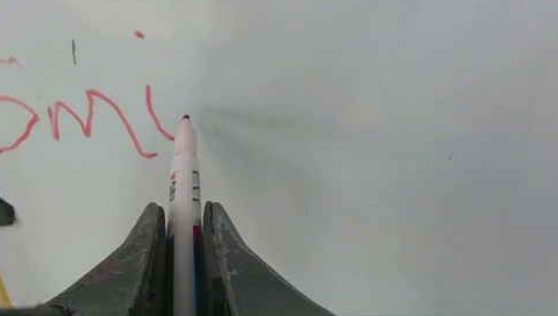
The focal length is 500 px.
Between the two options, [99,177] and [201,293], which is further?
[99,177]

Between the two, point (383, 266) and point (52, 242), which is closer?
point (383, 266)

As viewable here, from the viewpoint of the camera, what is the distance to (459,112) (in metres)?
0.186

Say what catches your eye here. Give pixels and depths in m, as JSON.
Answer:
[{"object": "marker", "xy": [184, 167], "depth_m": 0.163}]

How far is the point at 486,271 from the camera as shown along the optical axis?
221mm

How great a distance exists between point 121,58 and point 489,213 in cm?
15.8

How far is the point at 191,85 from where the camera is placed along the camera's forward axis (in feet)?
0.664

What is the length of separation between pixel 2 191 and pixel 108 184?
2.83 inches

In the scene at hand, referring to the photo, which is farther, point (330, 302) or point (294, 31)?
point (330, 302)

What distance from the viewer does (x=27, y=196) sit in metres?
0.259

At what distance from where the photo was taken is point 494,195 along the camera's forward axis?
0.659ft

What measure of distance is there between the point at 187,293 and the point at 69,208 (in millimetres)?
174

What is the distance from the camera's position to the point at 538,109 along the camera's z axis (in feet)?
0.594

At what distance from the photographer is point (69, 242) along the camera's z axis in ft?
0.888

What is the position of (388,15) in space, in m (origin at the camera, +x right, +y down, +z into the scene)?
(0.036, -0.048, 0.173)

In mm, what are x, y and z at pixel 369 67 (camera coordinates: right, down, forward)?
(31, -32, 184)

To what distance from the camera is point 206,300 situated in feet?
0.349

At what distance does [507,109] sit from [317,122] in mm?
64
